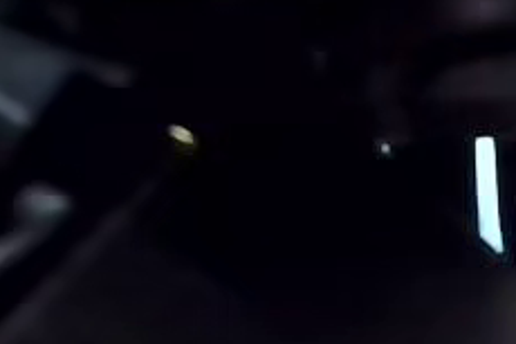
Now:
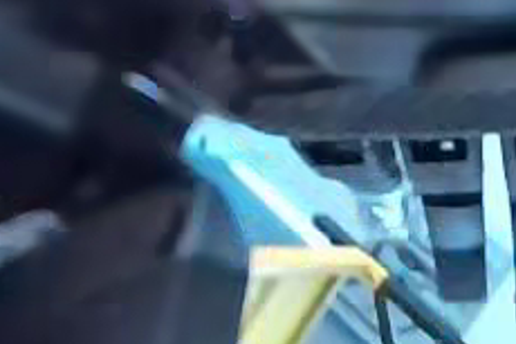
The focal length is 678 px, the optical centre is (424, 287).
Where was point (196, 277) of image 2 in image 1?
moved
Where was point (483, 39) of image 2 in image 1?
on the gripper
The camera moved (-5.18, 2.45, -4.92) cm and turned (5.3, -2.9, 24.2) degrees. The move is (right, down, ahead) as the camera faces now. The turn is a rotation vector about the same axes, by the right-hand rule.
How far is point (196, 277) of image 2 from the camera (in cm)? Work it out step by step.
Match in image 1: it moved, so can't triangulate
Depth by eye ≈ 6.5 cm
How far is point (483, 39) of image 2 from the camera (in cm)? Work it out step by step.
Match in image 1: it moves with the camera, so can't triangulate
Depth by eye ≈ 5.6 cm
